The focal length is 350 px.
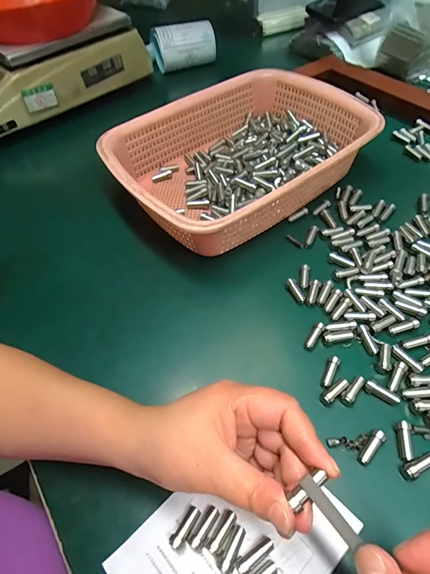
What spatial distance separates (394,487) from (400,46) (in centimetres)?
67.0

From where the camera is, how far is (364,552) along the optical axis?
0.550 ft

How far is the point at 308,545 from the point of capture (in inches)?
8.87

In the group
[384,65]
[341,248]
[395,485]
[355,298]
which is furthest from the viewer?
[384,65]

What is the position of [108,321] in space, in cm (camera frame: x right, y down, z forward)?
(-11.2, 3.6, 36.6)

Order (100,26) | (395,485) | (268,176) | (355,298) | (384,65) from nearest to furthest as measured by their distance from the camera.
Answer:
(395,485)
(355,298)
(268,176)
(100,26)
(384,65)

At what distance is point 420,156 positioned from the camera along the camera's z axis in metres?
0.472

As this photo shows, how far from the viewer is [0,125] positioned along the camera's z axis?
52.2 centimetres

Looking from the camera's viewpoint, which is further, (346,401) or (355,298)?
(355,298)

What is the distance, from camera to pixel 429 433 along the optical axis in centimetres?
26.1

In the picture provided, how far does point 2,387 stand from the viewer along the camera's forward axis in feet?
0.804

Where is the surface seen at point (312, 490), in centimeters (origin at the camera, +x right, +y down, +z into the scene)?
(5.2, 10.8, 18.4)

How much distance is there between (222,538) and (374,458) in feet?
0.407

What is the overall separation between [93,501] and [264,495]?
14.0cm

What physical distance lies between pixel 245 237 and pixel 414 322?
7.17 inches

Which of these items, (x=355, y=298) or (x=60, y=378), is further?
(x=355, y=298)

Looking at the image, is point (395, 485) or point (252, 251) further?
point (252, 251)

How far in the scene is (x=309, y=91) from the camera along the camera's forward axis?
480 millimetres

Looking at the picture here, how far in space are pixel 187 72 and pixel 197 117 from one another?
1.035ft

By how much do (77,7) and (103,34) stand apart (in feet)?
0.228

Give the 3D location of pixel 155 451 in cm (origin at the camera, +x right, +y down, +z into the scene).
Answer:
(-3.4, 9.5, 20.1)

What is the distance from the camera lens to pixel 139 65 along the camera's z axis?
603mm

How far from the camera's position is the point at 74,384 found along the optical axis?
0.250 m
